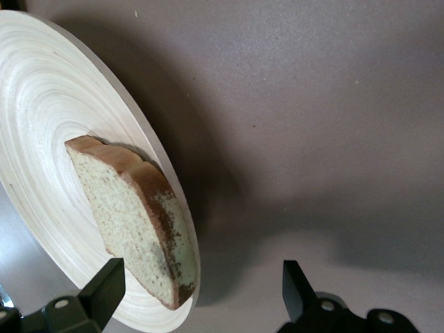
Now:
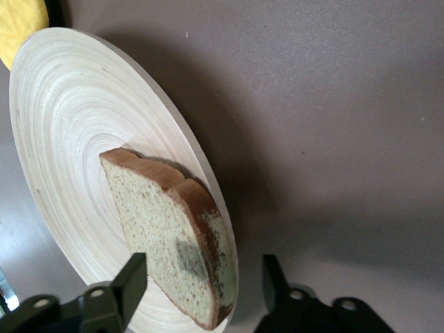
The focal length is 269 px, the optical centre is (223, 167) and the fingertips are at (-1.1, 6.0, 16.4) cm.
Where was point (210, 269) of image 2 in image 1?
[165, 249]
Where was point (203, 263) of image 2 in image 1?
[158, 243]
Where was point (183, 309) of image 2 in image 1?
[151, 291]
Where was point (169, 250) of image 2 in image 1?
[132, 233]
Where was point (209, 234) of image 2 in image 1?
[163, 215]
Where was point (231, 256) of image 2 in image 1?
[188, 236]
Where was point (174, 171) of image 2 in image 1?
[132, 154]
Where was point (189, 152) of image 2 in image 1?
[141, 133]
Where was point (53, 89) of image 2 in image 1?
[12, 78]
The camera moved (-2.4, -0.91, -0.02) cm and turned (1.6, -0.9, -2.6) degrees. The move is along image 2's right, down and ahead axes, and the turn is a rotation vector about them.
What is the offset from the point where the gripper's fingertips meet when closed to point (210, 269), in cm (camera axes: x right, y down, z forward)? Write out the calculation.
Match in image 1: (165, 249)
Lens distortion: small
Corrected for the turn = (165, 249) rotated by (-1.6, 0.9, 2.6) degrees = (165, 254)
Shift in x = 165 - 210 = -45 px
Pixels from centre = 165 - 223 = -58 px
Depth = (focal length * move right - pixels from centre * move ahead) / shift = (269 * (-2.4) - (-58) * (-0.02)) / (-45) = (-645.6 - 1.16) / (-45) = -646.76 / (-45) = 14.4 cm
Right of the camera = (x - centre x) * depth / focal length = (210 - 223) * 14.4 / 269 = -0.7 cm
Down from the camera = (y - centre y) * depth / focal length = (269 - 167) * 14.4 / 269 = 5.5 cm
From the fingertips = (right, down, depth) - fingertips = (-0.7, 5.5, 14.4) - (-1.1, 6.0, 16.4) = (0.4, -0.5, -2.0) cm
Is that point where the fingertips would close? yes
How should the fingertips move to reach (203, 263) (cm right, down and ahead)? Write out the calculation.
Match in image 1: (158, 243)
Lens distortion: small
Corrected for the turn = (158, 243) rotated by (-1.6, 0.9, 2.6) degrees = (158, 248)
Shift in x = 158 - 203 = -45 px
Pixels from centre = 158 - 223 = -65 px
Depth = (focal length * move right - pixels from centre * move ahead) / shift = (269 * (-2.4) - (-65) * (-0.02)) / (-45) = (-645.6 - 1.3) / (-45) = -646.9 / (-45) = 14.4 cm
Right of the camera = (x - centre x) * depth / focal length = (203 - 223) * 14.4 / 269 = -1.1 cm
Down from the camera = (y - centre y) * depth / focal length = (263 - 167) * 14.4 / 269 = 5.1 cm
From the fingertips = (right, down, depth) - fingertips = (-1.1, 5.1, 14.4) - (-1.1, 6.0, 16.4) = (0.0, -0.9, -2.0) cm
Is that point where the fingertips would close? maybe
